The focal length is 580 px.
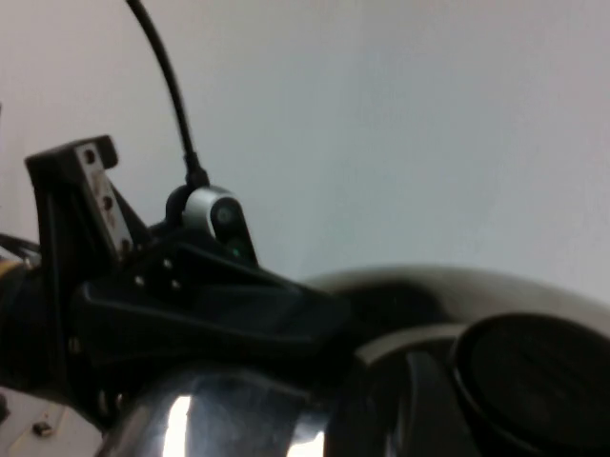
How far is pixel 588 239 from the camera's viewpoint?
1.929ft

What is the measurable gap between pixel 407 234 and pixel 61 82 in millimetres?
424

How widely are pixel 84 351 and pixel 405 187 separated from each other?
51.3 centimetres

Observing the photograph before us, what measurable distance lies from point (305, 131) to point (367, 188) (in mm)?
97

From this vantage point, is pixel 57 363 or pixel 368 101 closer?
pixel 57 363

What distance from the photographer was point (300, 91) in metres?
0.66

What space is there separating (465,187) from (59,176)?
20.36 inches

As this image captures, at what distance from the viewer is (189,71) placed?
2.176ft

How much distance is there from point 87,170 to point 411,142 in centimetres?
50.3

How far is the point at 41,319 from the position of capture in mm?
180

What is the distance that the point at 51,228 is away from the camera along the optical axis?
6.65 inches

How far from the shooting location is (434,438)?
84mm

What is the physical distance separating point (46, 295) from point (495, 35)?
0.55m

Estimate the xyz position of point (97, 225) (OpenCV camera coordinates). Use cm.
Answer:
(-6.2, -0.5, 17.6)

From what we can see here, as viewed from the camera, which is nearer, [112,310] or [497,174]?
[112,310]

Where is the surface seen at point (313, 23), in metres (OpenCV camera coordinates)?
(0.011, -0.238, 0.635)

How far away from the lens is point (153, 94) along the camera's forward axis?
0.63 metres

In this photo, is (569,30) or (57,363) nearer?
(57,363)

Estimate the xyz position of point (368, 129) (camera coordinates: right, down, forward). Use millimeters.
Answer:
(73, -126, 649)

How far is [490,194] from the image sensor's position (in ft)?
2.01

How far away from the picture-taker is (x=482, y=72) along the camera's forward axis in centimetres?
60.1
